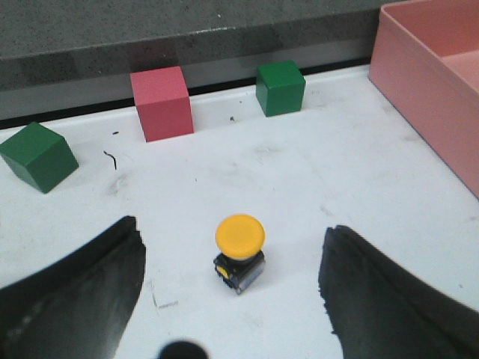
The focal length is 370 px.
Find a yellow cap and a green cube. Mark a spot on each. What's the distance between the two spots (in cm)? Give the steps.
Yellow cap: at (240, 233), depth ~ 28.0 cm
Green cube: at (37, 153), depth ~ 36.8 cm
Difference across the image ~ 21.1 cm
Depth difference = 36.8 - 28.0 = 8.8 cm
Total distance = sqrt(difference across the image**2 + depth difference**2) = sqrt(21.1**2 + 8.8**2) = 22.9 cm
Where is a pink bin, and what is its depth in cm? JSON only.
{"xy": [424, 63], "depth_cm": 40.5}
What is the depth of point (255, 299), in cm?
32.2
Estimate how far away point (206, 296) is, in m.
0.32
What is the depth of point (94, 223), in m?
0.37
